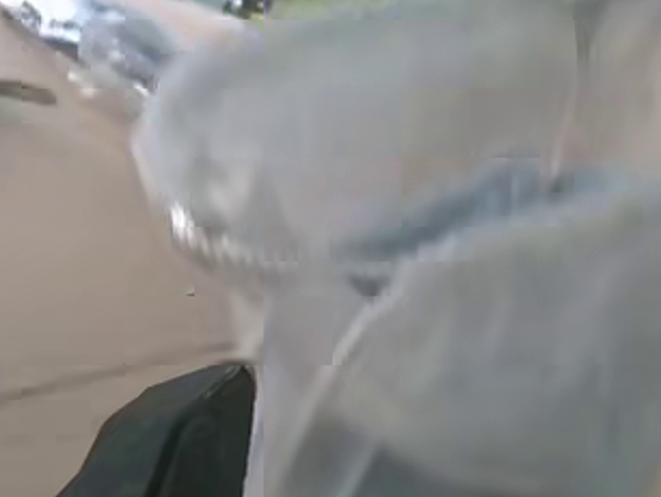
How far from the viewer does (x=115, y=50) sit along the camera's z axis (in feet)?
1.637

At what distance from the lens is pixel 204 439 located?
0.078m

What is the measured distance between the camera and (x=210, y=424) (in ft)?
0.264

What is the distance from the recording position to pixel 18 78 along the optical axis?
45.2 cm

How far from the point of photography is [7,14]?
51.6 cm
